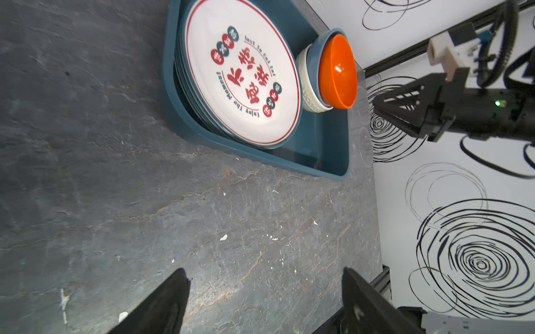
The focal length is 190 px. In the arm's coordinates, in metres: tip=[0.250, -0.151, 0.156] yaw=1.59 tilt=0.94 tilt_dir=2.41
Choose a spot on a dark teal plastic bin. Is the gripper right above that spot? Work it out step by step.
Dark teal plastic bin: at (315, 153)
Going straight down, the gripper lands at: (167, 239)
Gap right in the image ≈ 0.290 m
Gap up in the image ≈ 0.135 m
Image right, in the arm's axes = (cos(yaw), sin(yaw)) = (cos(1.59), sin(1.59)) = (-0.019, 1.000)
Image up, in the arm's axes = (-sin(yaw), cos(yaw)) = (-1.000, -0.019)
Move = gap right × image right + gap up × image up = 0.290 × (-0.019, 1.000) + 0.135 × (-1.000, -0.019) = (-0.141, 0.287) m
Target = tip + move = (0.250, -0.151) + (-0.141, 0.287) = (0.109, 0.136) m
Length of the move = √((-0.141)² + 0.287²) = 0.320 m
Lined up (within 0.02 m)? 0.320 ≥ 0.02, so no
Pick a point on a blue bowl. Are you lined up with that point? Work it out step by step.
Blue bowl: at (318, 45)
Going straight down, the gripper lands at: (167, 239)
Gap right in the image ≈ 0.176 m
Gap up in the image ≈ 0.268 m
Image right, in the arm's axes = (cos(yaw), sin(yaw)) = (cos(1.59), sin(1.59)) = (-0.019, 1.000)
Image up, in the arm's axes = (-sin(yaw), cos(yaw)) = (-1.000, -0.019)
Move = gap right × image right + gap up × image up = 0.176 × (-0.019, 1.000) + 0.268 × (-1.000, -0.019) = (-0.271, 0.171) m
Target = tip + move = (0.250, -0.151) + (-0.271, 0.171) = (-0.021, 0.020) m
Length of the move = √((-0.271)² + 0.171²) = 0.320 m
Lined up (within 0.02 m)? 0.320 ≥ 0.02, so no
